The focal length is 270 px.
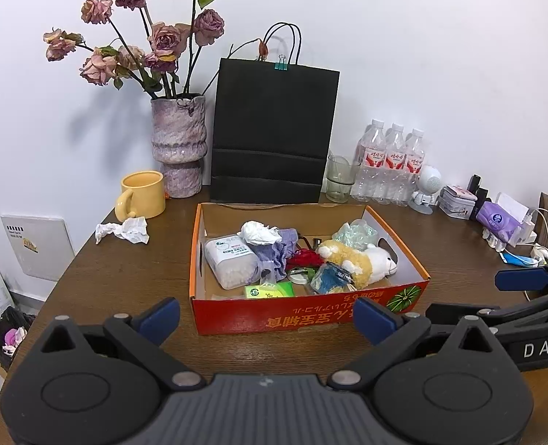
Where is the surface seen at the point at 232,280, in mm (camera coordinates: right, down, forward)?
(-59, 82, 382)

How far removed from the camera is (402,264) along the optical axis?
0.419 meters

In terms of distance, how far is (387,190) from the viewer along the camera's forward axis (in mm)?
719

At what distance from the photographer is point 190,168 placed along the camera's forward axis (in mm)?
614

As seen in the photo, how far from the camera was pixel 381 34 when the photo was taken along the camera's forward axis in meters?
0.539

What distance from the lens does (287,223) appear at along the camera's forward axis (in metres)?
0.523

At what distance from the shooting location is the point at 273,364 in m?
0.297

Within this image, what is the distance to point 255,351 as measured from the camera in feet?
1.021

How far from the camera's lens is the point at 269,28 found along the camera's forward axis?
0.523 metres

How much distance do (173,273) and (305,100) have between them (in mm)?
427

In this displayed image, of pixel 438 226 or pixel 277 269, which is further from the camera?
pixel 438 226

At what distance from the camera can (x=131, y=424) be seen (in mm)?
38

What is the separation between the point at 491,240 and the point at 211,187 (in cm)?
78.5

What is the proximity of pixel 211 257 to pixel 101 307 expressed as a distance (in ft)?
0.622

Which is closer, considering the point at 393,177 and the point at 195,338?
the point at 195,338

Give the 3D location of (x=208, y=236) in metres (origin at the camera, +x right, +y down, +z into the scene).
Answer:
(-0.123, 0.026, 0.504)

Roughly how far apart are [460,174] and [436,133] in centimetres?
18.5

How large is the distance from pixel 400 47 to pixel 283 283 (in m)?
0.660

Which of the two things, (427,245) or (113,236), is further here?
(427,245)

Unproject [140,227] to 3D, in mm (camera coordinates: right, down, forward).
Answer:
(-257, 8, 483)

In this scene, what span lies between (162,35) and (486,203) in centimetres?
90.0

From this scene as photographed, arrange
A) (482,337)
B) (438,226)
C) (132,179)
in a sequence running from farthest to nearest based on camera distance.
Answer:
(438,226)
(132,179)
(482,337)

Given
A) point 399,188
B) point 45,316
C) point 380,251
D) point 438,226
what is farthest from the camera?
point 399,188
